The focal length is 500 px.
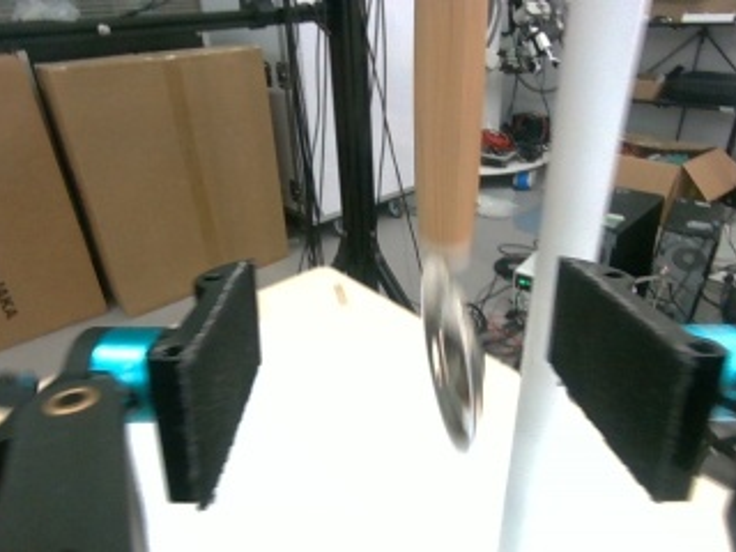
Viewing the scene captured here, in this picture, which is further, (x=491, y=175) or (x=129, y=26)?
(x=491, y=175)

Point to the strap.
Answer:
(449, 113)

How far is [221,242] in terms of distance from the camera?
80.48 inches

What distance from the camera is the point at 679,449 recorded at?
0.07 m

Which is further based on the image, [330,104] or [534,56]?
[534,56]

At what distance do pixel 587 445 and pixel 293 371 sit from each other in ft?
1.01

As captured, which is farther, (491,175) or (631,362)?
(491,175)

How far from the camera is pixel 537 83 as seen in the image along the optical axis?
3.35 metres

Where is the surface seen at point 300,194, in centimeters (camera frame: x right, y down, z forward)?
(-31.4, -37.7, 230.1)

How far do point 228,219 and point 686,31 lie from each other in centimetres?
261.7

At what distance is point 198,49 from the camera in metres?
1.91

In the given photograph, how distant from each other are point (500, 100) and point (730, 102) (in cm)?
123.7

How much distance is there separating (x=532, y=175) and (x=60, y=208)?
2.50m

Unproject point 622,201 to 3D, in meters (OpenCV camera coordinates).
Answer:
(0.877, -0.259, 1.742)

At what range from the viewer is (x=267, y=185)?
211.5 cm

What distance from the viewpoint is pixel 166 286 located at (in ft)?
6.36

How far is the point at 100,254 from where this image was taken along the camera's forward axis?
1.87 meters

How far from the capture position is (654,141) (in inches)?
103.32
